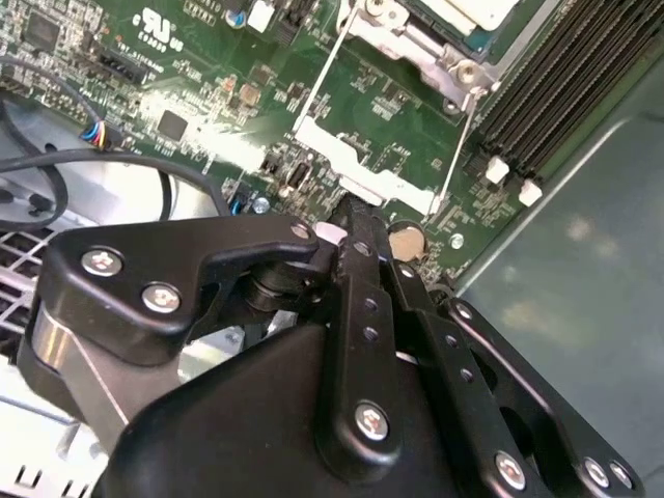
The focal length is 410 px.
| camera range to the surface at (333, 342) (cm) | 8.0 |
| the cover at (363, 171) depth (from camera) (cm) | 19.6 |
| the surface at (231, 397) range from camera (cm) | 6.2 |
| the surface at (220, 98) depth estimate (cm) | 17.7 |
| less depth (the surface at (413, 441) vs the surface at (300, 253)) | surface at (413, 441) |
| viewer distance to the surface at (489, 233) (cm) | 21.2 |
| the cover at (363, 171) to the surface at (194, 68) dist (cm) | 8.6 |
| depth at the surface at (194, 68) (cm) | 17.1 |
